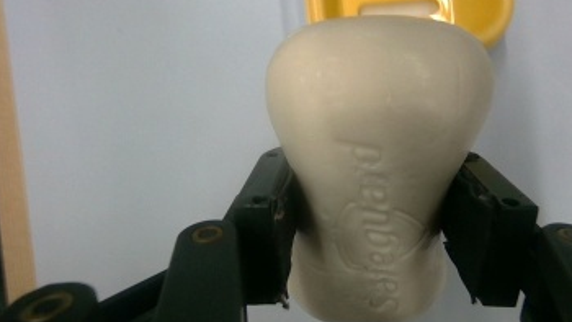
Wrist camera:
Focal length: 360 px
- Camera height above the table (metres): 0.193
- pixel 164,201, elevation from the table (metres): 0.000
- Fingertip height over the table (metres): 0.081
